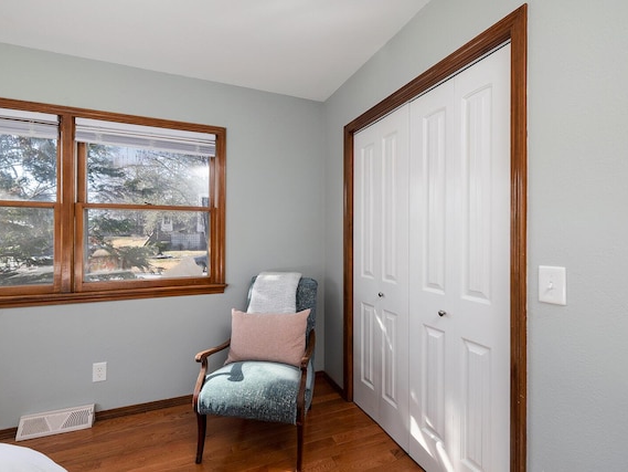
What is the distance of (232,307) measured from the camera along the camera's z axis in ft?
8.67

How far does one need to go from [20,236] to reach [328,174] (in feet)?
7.49

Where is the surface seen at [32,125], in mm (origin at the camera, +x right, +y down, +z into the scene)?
(-1879, -736, 2132)

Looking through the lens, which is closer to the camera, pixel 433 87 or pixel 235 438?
pixel 433 87

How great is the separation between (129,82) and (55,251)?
1.31 metres

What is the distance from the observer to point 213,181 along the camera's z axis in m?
2.66

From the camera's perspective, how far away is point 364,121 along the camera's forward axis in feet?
7.55

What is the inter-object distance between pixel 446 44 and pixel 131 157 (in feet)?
7.30

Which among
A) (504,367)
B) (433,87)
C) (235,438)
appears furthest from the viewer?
(235,438)

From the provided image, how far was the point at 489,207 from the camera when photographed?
1.42 metres

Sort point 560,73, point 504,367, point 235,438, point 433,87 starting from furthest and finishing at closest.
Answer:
point 235,438
point 433,87
point 504,367
point 560,73

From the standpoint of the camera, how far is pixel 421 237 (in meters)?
1.81

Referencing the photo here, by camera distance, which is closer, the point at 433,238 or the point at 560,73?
the point at 560,73

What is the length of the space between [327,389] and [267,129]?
2273 mm

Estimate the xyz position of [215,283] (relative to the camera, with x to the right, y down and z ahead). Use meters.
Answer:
(-0.80, 0.39, 2.61)

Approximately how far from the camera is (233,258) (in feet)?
8.69

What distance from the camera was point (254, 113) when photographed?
107 inches

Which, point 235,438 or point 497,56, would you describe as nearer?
point 497,56

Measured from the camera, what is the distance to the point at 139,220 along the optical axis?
2.44 meters

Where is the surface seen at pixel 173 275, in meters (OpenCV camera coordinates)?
(-1.11, 0.32, 2.54)

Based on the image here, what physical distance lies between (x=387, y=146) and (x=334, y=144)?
28.7 inches

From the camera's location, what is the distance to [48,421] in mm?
2097

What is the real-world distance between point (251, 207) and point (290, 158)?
56cm
